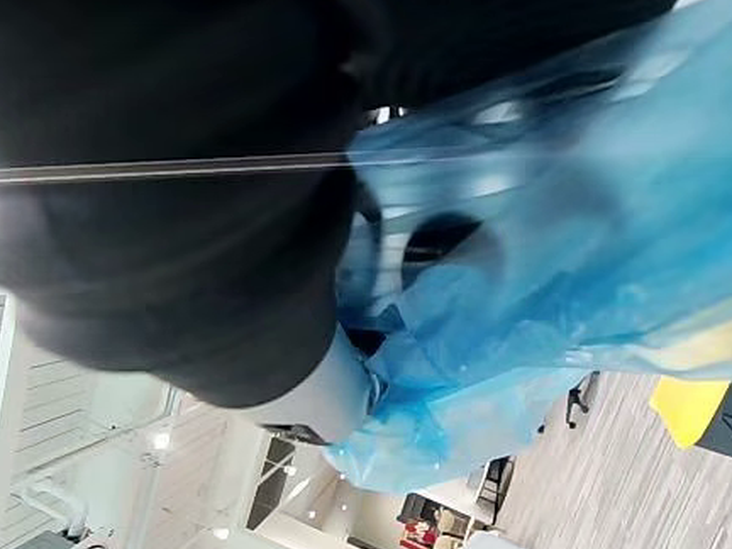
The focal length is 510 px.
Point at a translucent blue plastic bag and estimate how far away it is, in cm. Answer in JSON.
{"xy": [715, 190], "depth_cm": 12.8}
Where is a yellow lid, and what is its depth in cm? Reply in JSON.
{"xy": [690, 409], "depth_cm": 114.1}
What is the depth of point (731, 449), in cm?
112.4
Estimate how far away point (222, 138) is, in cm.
12.4
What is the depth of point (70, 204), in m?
0.12
